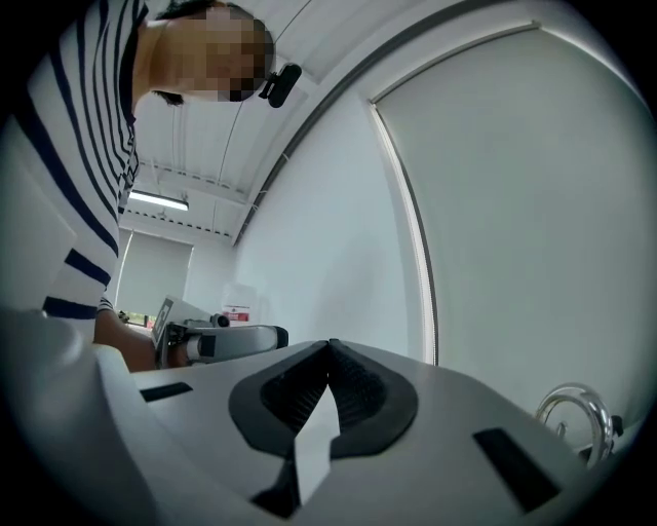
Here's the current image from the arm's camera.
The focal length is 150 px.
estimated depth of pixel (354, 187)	55.5 centimetres.
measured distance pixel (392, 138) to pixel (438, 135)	25.9 centimetres.
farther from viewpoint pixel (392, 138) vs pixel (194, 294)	Pixel (194, 294).
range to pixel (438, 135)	45.9 centimetres.
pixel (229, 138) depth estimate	122.8 centimetres.
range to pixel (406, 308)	32.2 centimetres.
